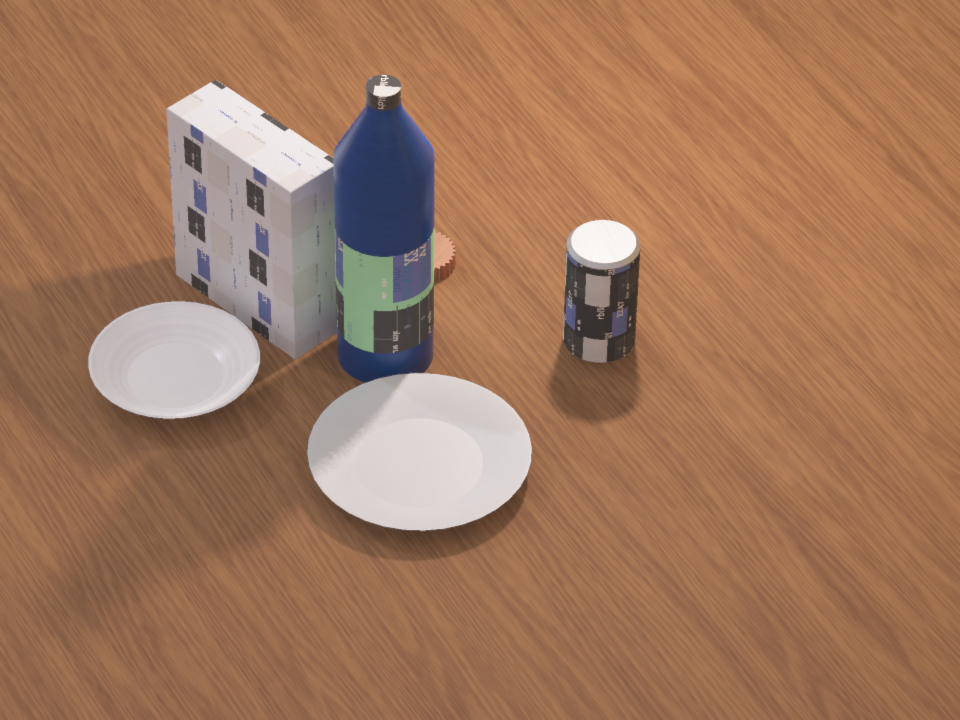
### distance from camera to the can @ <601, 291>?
3.25 m

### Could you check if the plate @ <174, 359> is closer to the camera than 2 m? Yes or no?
no

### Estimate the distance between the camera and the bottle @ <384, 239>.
3.17 m

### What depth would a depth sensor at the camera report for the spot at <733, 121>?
3.57 m

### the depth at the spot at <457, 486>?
3.19 m

